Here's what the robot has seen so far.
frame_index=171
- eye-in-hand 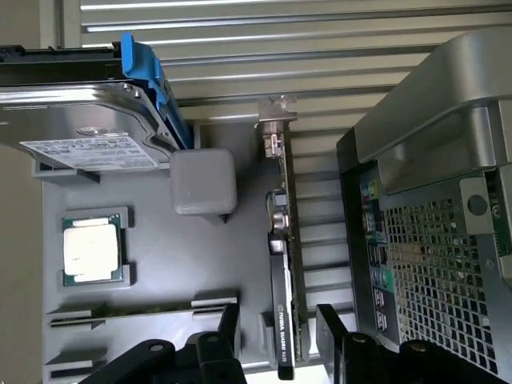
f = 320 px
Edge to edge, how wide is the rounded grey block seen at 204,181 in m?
0.03 meters.

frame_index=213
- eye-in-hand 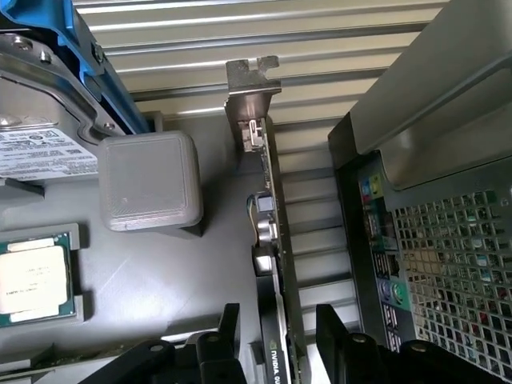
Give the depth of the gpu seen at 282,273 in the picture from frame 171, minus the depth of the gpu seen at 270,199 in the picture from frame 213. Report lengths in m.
0.04 meters.

